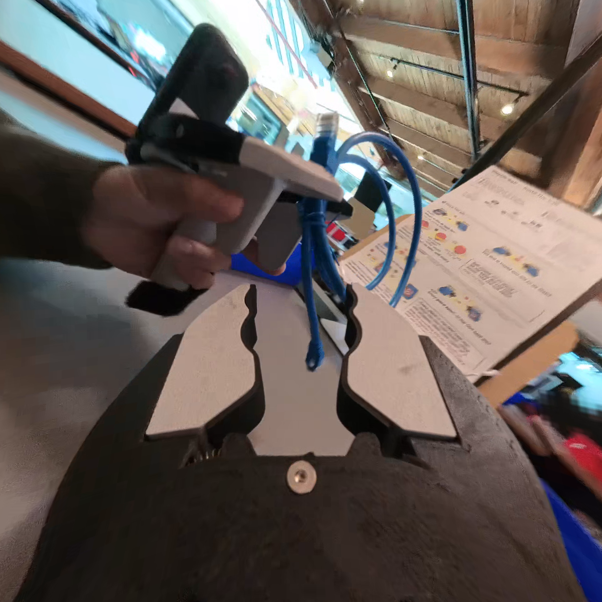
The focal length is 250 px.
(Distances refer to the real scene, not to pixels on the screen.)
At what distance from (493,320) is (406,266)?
273mm

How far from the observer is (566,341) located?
356 mm

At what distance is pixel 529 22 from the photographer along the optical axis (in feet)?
8.284

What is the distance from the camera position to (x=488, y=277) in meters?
0.419

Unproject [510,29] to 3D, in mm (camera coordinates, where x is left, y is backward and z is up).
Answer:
(-2242, -2706, 2907)

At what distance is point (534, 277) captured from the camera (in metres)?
0.405

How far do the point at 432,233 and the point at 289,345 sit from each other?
0.344 m

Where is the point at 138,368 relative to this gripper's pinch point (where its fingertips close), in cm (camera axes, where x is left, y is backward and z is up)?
(12.8, -5.3, -6.1)

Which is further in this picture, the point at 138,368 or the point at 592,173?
the point at 592,173

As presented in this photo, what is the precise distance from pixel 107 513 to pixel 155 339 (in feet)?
0.671

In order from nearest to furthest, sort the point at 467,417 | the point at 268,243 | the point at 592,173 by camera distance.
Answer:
the point at 467,417
the point at 268,243
the point at 592,173

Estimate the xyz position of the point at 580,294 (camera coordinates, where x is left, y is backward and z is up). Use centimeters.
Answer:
(-42.1, -38.0, 0.9)

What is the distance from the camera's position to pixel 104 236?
0.552 feet

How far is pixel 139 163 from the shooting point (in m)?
0.179

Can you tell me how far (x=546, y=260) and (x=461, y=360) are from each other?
235 millimetres

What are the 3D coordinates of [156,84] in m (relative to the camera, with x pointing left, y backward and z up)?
(2.452, -4.289, 3.671)

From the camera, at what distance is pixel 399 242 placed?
48.4cm

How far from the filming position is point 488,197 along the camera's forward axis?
0.508 metres

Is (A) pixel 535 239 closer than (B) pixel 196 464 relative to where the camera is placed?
No

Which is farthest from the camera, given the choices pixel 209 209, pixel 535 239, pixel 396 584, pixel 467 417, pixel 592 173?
pixel 592 173

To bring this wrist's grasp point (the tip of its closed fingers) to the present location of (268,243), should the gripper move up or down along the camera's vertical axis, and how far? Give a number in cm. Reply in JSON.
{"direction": "up", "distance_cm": 3.3}

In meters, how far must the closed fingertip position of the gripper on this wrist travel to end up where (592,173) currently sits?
4.256

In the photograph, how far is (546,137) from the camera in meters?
2.540

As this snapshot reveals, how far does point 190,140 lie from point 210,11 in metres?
6.642

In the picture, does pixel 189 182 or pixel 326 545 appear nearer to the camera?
pixel 326 545

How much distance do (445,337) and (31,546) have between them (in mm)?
441

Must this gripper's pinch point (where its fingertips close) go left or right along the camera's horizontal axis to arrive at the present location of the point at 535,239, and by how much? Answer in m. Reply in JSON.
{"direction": "right", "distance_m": 0.411}
